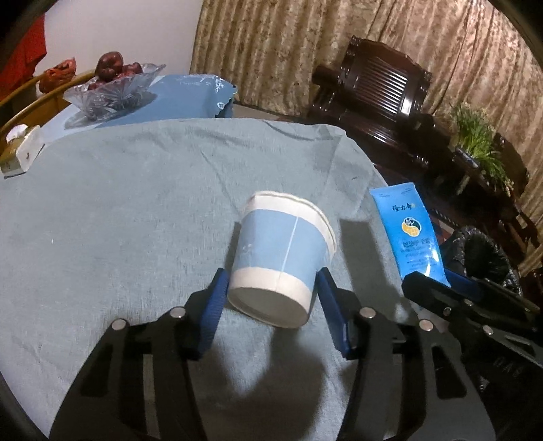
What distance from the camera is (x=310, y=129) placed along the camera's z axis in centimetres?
30.9

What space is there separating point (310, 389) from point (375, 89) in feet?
5.720

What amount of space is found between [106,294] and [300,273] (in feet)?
0.457

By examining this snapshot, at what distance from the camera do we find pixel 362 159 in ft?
0.828

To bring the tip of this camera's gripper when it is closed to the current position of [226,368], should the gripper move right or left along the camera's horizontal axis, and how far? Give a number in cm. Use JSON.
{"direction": "left", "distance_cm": 2.8}

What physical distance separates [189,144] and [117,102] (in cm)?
27.0

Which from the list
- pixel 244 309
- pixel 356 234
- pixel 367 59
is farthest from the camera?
pixel 367 59

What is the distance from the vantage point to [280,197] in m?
0.139

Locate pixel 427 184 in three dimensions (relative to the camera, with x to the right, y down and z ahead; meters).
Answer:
(1.125, -0.279, 1.201)

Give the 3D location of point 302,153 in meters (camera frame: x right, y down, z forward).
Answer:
(0.040, -0.095, 0.272)

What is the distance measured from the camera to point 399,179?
1.029 m

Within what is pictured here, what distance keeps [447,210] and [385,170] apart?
30.00 inches

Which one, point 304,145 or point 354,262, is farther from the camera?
point 304,145

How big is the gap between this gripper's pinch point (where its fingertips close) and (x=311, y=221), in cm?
4.3

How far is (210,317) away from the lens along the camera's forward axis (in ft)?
0.269

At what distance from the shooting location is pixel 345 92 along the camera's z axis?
1.282 meters

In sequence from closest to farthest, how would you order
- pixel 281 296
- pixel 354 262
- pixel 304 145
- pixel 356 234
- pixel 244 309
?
pixel 281 296 → pixel 244 309 → pixel 354 262 → pixel 356 234 → pixel 304 145

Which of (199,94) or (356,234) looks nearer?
(356,234)

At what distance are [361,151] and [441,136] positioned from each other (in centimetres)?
96.4

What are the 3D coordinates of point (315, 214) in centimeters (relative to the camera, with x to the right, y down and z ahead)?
(2.8, -0.6, 13.7)

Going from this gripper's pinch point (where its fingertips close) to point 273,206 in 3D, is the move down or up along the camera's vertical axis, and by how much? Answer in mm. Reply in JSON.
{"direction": "up", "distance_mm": 45}

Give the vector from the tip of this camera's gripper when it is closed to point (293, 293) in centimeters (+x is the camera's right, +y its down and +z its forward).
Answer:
(1.0, 0.0, -3.2)

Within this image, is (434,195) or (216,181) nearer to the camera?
(216,181)

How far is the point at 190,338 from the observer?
6.5 cm

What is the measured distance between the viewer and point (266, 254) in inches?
4.35

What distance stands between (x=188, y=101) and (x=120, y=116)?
0.536ft

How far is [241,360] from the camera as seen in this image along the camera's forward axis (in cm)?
10.8
